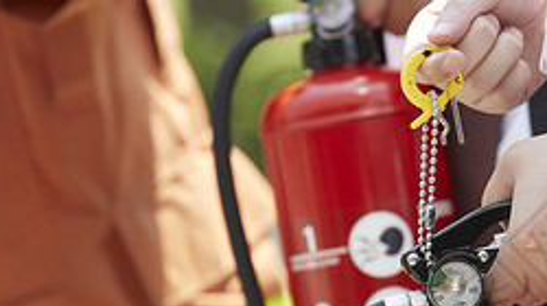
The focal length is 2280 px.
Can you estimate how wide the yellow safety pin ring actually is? About 4 cm across.
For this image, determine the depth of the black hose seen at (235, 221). Estimated at 191 cm.
